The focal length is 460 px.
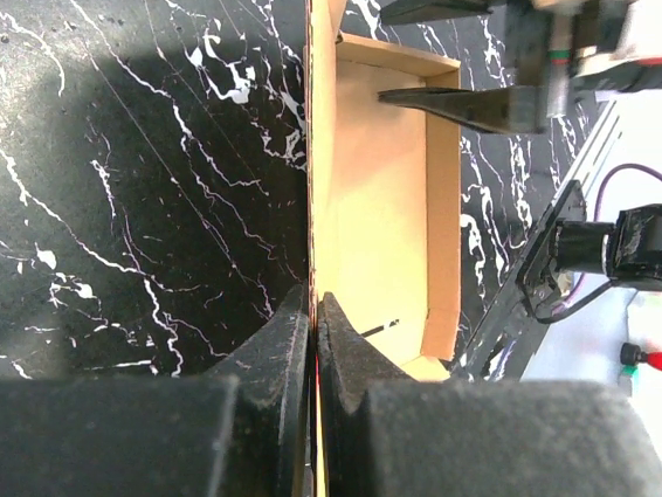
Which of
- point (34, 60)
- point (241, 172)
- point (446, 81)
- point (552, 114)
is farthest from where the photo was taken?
point (446, 81)

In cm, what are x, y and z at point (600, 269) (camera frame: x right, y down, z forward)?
(30.9, 2.4, 53.0)

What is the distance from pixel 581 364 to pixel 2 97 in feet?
2.502

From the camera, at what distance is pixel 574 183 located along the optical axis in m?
0.618

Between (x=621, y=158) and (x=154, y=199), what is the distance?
0.785 m

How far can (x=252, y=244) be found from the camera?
0.887ft

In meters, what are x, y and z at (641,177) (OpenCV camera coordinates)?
(0.513, -0.118, 0.761)

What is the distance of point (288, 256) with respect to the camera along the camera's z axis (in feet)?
0.951

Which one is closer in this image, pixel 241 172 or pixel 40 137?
pixel 40 137

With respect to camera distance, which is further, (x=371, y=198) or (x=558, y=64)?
(x=371, y=198)

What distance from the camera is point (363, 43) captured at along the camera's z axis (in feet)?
0.893

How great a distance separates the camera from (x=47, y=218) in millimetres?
195

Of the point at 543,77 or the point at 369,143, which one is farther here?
the point at 369,143

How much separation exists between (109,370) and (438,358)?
0.263 metres

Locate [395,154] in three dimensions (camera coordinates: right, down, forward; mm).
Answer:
(48, -69, 339)

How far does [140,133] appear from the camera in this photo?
0.221 metres

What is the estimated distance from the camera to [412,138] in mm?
349

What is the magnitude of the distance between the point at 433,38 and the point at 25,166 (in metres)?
0.322

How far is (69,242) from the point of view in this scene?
0.202 meters

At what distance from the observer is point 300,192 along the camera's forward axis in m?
0.292

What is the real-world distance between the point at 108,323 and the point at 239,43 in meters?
0.165

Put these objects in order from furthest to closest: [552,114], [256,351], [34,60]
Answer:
[552,114]
[34,60]
[256,351]

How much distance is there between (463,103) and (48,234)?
219mm
